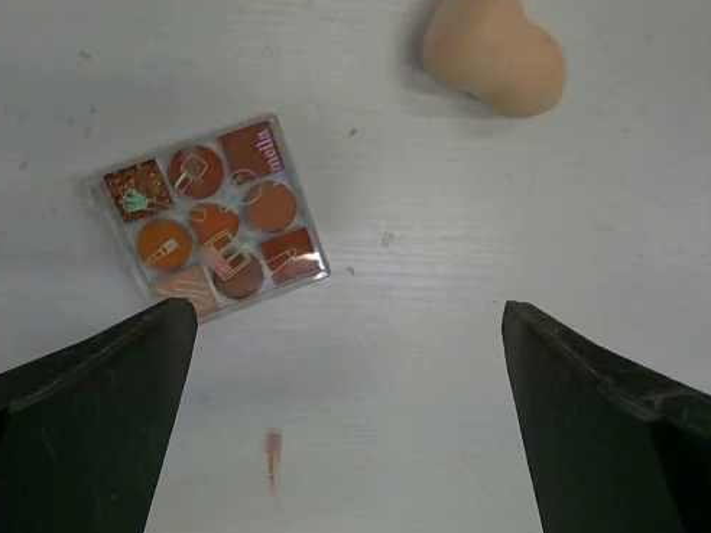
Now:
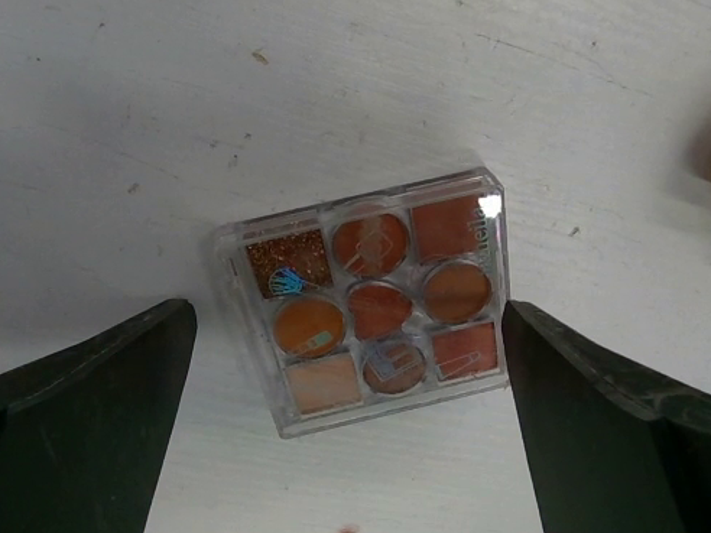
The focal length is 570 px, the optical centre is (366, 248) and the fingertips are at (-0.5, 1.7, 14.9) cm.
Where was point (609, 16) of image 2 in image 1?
out of view
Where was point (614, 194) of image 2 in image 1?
[369, 98]
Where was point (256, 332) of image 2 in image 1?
[126, 257]
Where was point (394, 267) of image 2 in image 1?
[216, 187]
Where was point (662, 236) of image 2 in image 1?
[419, 123]
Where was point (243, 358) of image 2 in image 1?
[120, 280]
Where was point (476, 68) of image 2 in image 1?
[234, 32]
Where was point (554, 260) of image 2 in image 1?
[343, 161]
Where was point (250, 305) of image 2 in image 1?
[118, 233]
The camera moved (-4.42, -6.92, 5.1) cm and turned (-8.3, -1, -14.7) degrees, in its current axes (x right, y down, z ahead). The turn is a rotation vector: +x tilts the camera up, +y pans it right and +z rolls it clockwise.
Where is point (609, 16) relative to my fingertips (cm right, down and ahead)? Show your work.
Match in image 1: out of view, so can't triangulate
Estimated depth ≈ 13.0 cm
Right of the camera = (x - centre x) · depth / focal length = (609 - 366) · 13.0 / 570 = 5.5 cm
Down from the camera = (y - centre y) · depth / focal length = (16 - 248) · 13.0 / 570 = -5.3 cm
Offset = (right, down, depth) - fingertips = (5.5, -5.3, 13.0) - (-0.5, 1.7, 14.9) = (6.0, -7.0, -1.9) cm
Would the fingertips close on that exact spot? no
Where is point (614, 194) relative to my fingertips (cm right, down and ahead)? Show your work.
Match in image 1: (369, 98)
Lens distortion: small
Corrected for the turn = (369, 98) rotated by (8.3, 1, 14.7) degrees = (430, 14)
Parallax in x = 430 - 614 = -184 px
Pixels from centre = 430 - 366 = 64 px
Depth = (focal length · move right - pixels from centre · move ahead) / parallax = (570 · (-4.42) - 64 · 5.1) / (-184) = (-2519.4 - 326.4) / (-184) = -2845.8 / (-184) = 15.5 cm
Right of the camera = (x - centre x) · depth / focal length = (614 - 366) · 15.5 / 570 = 6.7 cm
Down from the camera = (y - centre y) · depth / focal length = (194 - 248) · 15.5 / 570 = -1.5 cm
Offset = (right, down, depth) - fingertips = (6.7, -1.5, 15.5) - (-0.5, 1.7, 14.9) = (7.2, -3.2, 0.6) cm
Would the fingertips close on that exact spot? no
